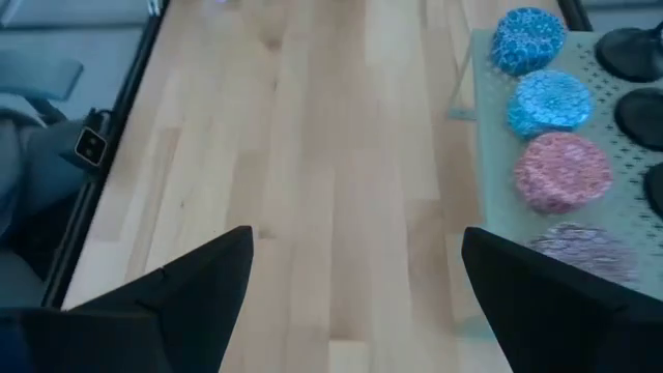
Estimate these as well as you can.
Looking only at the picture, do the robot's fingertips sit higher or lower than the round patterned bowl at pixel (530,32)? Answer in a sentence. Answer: The robot's fingertips are lower in the picture.
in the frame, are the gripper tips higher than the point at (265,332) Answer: Yes.
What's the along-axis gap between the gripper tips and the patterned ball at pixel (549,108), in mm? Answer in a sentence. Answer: Looking down the gripper's axis, the fingertips are behind the patterned ball at pixel (549,108) by 191 mm.
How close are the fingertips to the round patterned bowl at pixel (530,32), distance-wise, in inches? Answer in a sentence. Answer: The round patterned bowl at pixel (530,32) sits 12.6 in from the gripper's fingertips.
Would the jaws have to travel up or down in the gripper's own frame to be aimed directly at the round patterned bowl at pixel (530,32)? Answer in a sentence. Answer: For pointing at the round patterned bowl at pixel (530,32), the required vertical shift in gripper coordinates is up.
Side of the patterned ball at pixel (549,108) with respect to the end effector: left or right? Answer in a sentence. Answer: To reach the patterned ball at pixel (549,108), the hand has to go right.
